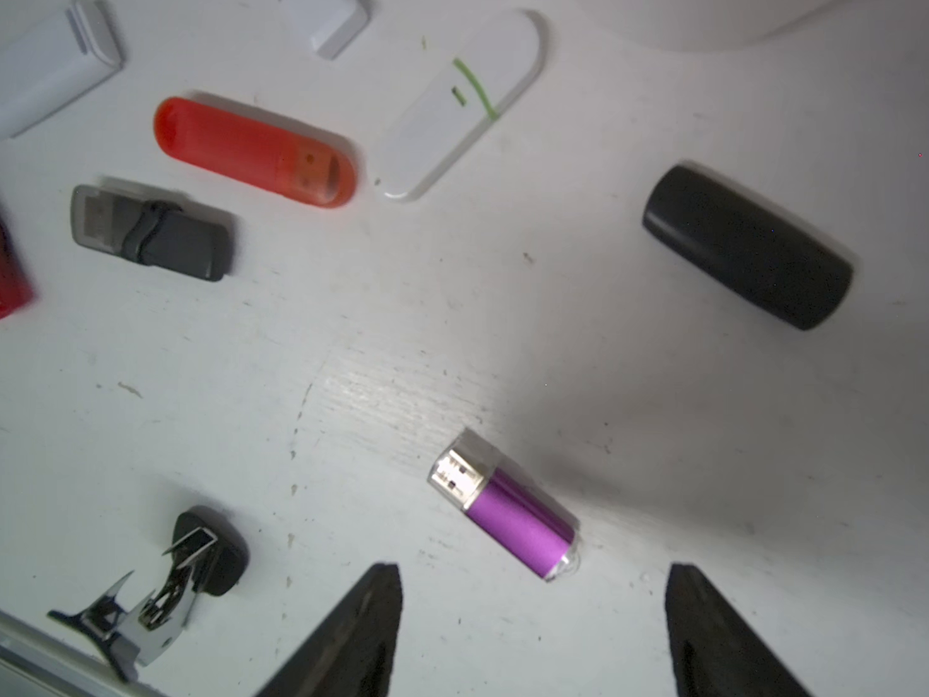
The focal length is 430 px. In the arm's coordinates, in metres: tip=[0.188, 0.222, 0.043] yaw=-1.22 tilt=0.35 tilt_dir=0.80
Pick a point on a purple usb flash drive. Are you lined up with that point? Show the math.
Purple usb flash drive: pixel (468, 476)
Where the gripper would land: (540, 508)
Offset right in the image ≈ -0.023 m
Offset up in the image ≈ 0.007 m
Image right, in the arm's axes = (cos(yaw), sin(yaw)) = (cos(-1.22), sin(-1.22)) = (0.344, -0.939)
Image up, in the arm's axes = (-sin(yaw), cos(yaw)) = (0.939, 0.344)
Move = offset right · image right + offset up · image up = -0.023 · (0.344, -0.939) + 0.007 · (0.939, 0.344) = (-0.001, 0.024) m
Target = tip + move = (0.188, 0.222) + (-0.001, 0.024) = (0.187, 0.246) m
Distance to move = √((-0.001)² + 0.024²) = 0.024 m
Lined up (within 0.02 m)? 0.024 ≥ 0.02, so no
